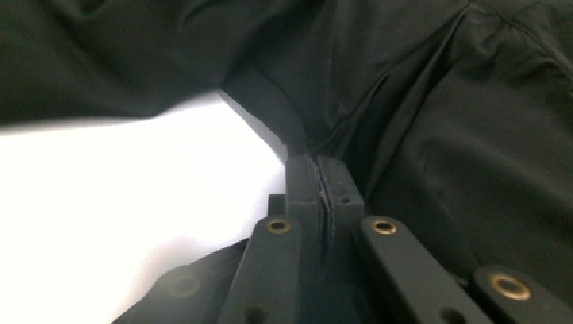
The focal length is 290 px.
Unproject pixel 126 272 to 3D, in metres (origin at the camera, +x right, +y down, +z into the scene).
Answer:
(-0.053, 0.037, 0.097)

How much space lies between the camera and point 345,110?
11.7cm

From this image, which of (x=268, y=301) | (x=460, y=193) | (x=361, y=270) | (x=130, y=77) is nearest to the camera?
(x=268, y=301)

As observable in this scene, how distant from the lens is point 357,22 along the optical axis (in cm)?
14.1

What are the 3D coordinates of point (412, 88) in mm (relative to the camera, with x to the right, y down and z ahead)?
(59, -34, 136)

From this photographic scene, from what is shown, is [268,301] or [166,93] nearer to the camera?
[268,301]

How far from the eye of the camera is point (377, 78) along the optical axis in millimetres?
129

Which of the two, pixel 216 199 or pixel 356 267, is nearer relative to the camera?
pixel 356 267

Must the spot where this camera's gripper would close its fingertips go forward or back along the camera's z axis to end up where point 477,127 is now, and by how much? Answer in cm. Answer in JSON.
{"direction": "forward", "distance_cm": 2.4}

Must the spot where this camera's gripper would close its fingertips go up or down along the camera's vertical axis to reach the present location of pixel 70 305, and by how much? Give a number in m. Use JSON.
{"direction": "down", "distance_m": 0.038}

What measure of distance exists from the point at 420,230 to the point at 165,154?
0.097m

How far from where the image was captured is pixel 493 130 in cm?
13.7

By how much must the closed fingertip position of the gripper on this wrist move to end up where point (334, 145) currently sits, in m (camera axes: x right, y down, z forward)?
(0.010, -0.013, 0.002)

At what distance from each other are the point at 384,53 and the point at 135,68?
106 mm

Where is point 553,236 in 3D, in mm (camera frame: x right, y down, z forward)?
(106, 30, 116)

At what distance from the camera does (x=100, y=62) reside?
9.4cm

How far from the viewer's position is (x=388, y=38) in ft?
0.468

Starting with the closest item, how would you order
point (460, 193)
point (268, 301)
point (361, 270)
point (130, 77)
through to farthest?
point (268, 301) < point (361, 270) < point (130, 77) < point (460, 193)

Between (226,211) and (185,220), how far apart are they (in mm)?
15

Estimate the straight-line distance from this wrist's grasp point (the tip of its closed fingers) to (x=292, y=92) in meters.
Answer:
0.034

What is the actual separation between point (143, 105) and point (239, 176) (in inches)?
1.65

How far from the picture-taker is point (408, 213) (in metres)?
0.108

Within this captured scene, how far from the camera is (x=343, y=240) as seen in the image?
7.5 cm

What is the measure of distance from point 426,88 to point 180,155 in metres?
0.117

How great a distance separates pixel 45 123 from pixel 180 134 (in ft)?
0.125

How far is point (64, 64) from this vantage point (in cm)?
9.1

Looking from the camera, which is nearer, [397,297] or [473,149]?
[397,297]
